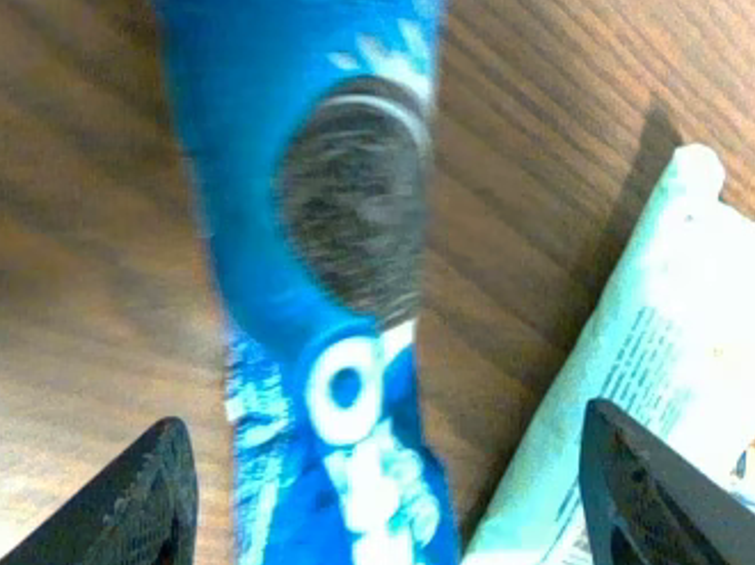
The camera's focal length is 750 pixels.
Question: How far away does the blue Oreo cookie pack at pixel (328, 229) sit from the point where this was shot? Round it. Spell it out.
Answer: Five inches.

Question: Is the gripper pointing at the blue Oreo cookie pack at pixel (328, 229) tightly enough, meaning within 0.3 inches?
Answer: No.

